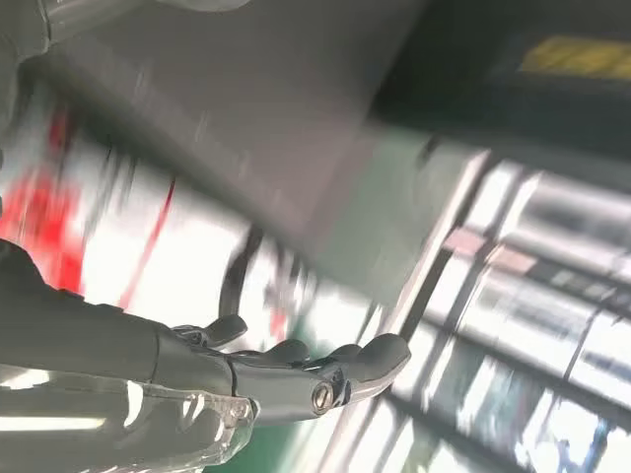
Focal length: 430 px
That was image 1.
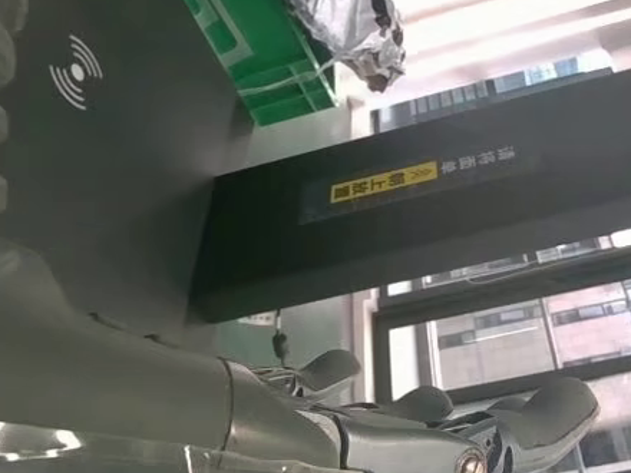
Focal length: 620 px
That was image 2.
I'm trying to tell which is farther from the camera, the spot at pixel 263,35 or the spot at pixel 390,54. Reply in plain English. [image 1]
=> The farther one is the spot at pixel 390,54.
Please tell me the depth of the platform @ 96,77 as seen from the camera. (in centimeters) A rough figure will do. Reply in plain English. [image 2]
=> The platform @ 96,77 sits about 47 centimetres away.
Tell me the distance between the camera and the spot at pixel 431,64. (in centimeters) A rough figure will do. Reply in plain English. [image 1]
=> The spot at pixel 431,64 sits about 36 centimetres away.
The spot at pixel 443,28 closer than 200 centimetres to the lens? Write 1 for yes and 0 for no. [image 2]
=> 0
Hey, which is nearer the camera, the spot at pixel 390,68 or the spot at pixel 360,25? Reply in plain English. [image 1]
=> The spot at pixel 360,25 is closer.
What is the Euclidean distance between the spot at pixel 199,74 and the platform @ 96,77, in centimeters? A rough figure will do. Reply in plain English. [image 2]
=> roughly 17 centimetres
